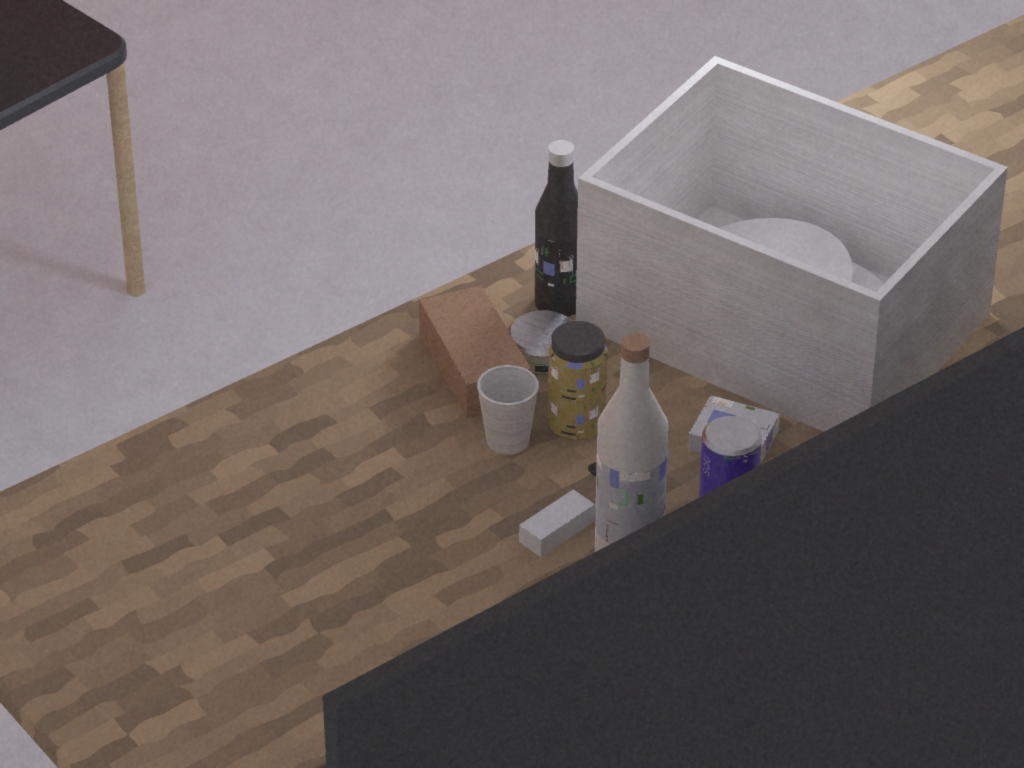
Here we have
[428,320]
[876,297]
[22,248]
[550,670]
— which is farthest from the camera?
[22,248]

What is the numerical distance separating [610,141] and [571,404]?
1.717 m

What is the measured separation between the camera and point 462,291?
392.3 cm

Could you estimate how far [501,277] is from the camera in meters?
4.028

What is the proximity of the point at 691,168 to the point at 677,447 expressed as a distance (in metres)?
0.423

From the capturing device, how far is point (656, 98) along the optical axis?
551.1cm

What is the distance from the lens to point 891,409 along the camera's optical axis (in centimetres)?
303.6

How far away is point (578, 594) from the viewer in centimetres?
287.3

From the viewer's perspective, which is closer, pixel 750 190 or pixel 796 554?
pixel 796 554

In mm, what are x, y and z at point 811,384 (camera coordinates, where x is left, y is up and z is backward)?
(-343, -1, -3779)

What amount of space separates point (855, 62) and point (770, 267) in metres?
1.945

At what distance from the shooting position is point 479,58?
560.0cm

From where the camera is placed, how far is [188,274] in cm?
515.0

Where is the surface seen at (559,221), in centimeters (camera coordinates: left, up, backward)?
(-5.6, 19.1, -387.8)

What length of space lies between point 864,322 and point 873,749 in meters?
0.555

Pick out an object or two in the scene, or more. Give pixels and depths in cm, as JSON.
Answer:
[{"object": "jar", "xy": [577, 379], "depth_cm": 373.1}]

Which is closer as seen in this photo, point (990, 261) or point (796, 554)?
point (796, 554)

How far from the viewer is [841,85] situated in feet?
18.175
